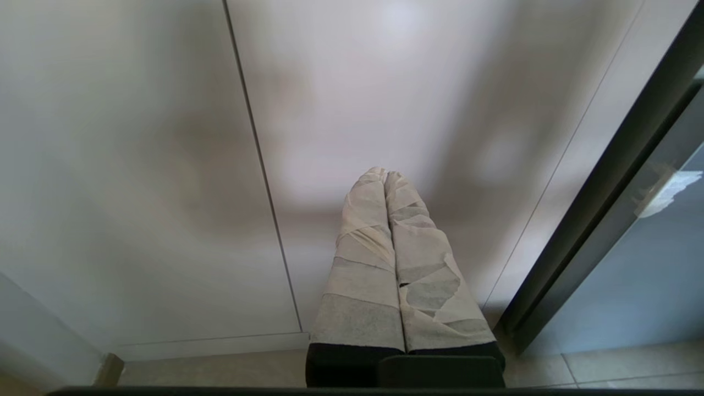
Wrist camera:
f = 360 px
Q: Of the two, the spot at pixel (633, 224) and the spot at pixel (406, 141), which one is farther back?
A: spot at pixel (633, 224)
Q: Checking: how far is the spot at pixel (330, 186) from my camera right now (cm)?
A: 54.4
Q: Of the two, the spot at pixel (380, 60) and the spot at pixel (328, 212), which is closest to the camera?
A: spot at pixel (380, 60)
